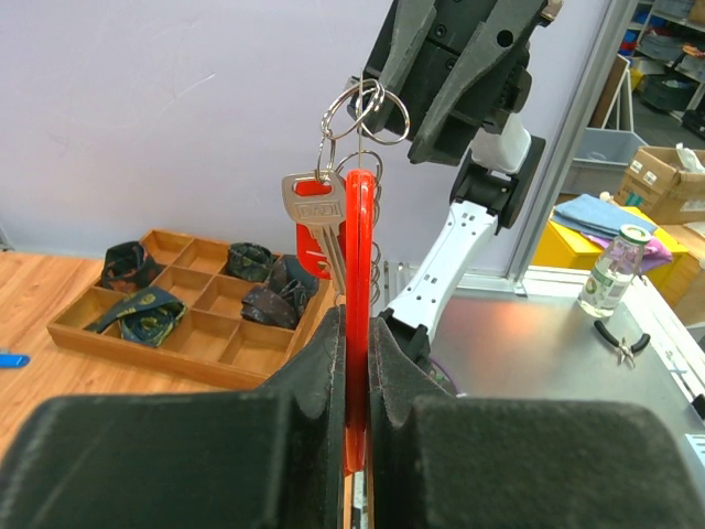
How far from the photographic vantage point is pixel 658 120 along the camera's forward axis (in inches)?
181.25

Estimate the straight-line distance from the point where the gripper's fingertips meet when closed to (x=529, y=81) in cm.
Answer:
29.5

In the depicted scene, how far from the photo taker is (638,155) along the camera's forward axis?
1457 mm

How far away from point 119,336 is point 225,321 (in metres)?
0.148

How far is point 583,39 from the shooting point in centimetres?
60.0

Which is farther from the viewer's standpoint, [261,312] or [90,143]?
[90,143]

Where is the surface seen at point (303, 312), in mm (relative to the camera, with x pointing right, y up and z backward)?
(-86, -67, -661)

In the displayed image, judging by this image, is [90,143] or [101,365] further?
[90,143]

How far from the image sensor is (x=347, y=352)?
0.348 feet

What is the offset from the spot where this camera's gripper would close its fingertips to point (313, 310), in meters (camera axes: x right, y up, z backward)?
(-0.073, -0.048, -0.540)

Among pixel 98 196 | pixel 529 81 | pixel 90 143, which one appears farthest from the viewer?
pixel 98 196

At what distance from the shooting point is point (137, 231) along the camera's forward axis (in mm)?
821

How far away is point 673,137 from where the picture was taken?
13.781 ft

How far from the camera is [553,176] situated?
2.334 ft

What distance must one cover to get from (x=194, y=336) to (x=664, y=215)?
1.504 metres

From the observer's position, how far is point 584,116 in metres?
0.650

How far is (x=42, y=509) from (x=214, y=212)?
0.808 metres

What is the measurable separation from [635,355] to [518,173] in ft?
1.321

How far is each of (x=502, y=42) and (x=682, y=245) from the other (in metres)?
1.477

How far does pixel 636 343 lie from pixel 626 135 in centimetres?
193.5

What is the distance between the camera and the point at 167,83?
2.142 feet

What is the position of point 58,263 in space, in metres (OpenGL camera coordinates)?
(-0.545, 0.008, -0.771)

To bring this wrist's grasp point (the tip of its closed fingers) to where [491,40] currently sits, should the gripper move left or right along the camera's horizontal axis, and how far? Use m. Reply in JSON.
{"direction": "right", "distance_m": 0.062}

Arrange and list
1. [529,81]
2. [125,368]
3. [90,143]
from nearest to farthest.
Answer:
[529,81], [125,368], [90,143]

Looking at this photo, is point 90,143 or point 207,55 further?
point 90,143

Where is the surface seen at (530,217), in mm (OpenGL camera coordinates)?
(306, 91, -767)

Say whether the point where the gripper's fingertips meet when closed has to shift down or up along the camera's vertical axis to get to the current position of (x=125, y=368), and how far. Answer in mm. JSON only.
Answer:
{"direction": "down", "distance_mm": 125}
